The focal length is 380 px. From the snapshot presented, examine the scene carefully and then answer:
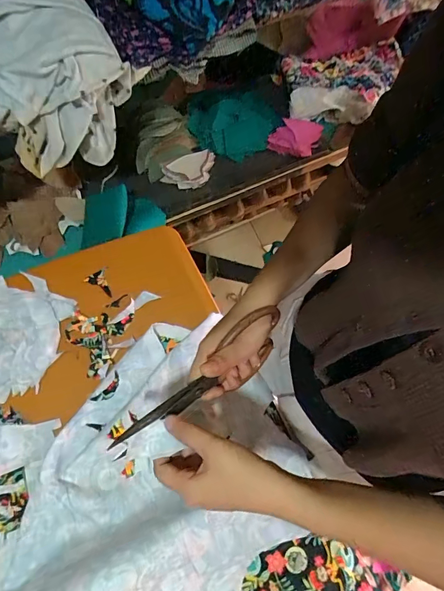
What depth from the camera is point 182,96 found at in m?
0.839

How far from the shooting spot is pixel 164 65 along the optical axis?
0.547m

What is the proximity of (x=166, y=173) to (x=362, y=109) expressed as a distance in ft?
1.421

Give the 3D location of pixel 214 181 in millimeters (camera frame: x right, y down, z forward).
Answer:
(-16, -228, 756)

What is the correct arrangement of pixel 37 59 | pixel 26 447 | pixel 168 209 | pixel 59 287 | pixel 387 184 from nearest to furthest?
pixel 387 184, pixel 37 59, pixel 26 447, pixel 59 287, pixel 168 209

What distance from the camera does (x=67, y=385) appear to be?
54.4 cm

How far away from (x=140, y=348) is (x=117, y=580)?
0.881ft

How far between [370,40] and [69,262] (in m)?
0.814

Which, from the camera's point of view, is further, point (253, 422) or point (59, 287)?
point (59, 287)

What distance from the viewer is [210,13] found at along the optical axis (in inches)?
18.97

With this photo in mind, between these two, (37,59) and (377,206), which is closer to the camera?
(377,206)

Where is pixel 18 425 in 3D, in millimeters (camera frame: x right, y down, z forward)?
(-282, 181, 525)

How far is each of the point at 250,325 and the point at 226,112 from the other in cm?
60.9

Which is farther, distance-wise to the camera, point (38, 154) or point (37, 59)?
point (38, 154)

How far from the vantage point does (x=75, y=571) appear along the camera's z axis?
1.374ft

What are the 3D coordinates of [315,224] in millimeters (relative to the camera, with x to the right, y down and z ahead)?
(100, -76, 405)

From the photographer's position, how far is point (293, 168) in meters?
0.799

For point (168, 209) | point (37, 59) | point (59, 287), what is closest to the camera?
point (37, 59)

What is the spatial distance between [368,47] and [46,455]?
100.3 cm

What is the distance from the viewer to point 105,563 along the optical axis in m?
0.414

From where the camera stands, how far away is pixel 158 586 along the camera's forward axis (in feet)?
1.364

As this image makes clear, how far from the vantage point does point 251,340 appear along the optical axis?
0.356 metres

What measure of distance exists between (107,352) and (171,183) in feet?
1.248
